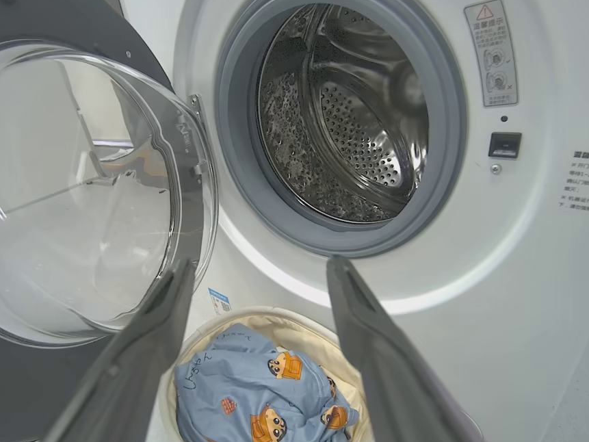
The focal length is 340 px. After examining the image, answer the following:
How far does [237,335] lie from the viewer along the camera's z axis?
19.98 inches

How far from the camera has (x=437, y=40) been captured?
0.298 meters

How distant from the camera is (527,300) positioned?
13.24 inches

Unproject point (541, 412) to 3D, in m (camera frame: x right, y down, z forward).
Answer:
(0.269, 0.209, 0.382)

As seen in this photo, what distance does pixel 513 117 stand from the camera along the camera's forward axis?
0.964 feet

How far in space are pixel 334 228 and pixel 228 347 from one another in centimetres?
23.3

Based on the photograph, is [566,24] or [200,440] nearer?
[566,24]

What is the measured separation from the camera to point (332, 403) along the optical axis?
42.1 centimetres

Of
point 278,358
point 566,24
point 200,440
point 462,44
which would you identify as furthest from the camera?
point 278,358

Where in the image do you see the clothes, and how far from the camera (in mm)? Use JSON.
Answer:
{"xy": [255, 399], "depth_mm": 419}

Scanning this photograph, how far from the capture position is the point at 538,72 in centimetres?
26.5

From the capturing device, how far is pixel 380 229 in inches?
16.72

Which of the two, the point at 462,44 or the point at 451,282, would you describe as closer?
the point at 462,44

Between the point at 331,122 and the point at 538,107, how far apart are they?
1.714ft

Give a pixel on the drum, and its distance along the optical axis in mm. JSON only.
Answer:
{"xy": [351, 112], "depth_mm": 746}

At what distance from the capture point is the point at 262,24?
38.7cm

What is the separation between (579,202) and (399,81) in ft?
1.450

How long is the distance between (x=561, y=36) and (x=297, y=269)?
0.412 metres

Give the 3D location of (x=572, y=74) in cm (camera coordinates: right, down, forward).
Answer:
(19.5, -10.3, 24.7)
